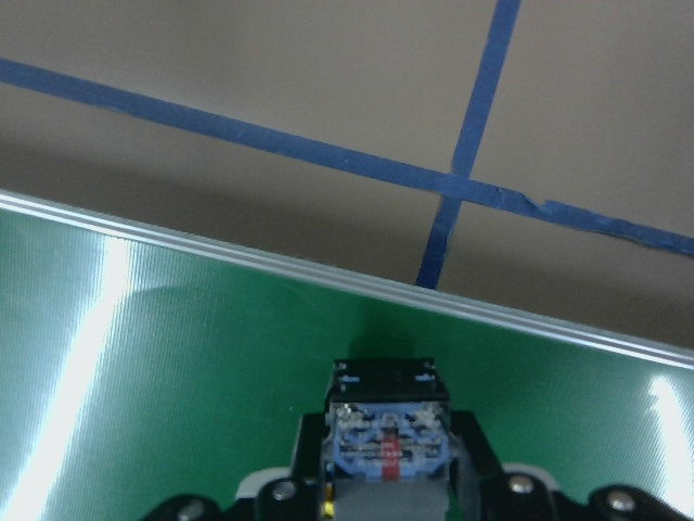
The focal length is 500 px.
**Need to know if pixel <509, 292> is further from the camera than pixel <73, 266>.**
yep

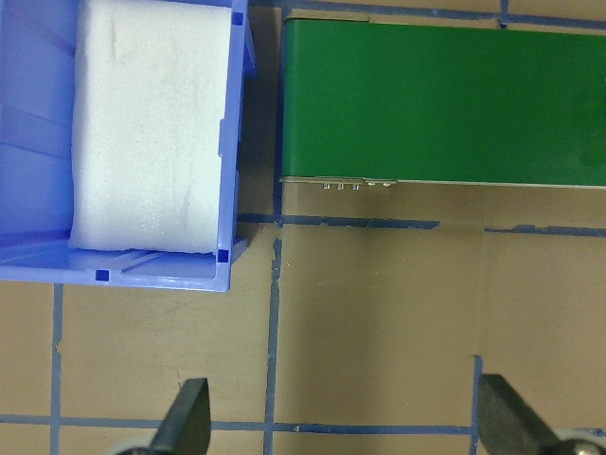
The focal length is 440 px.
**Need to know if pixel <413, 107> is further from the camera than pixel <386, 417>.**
nope

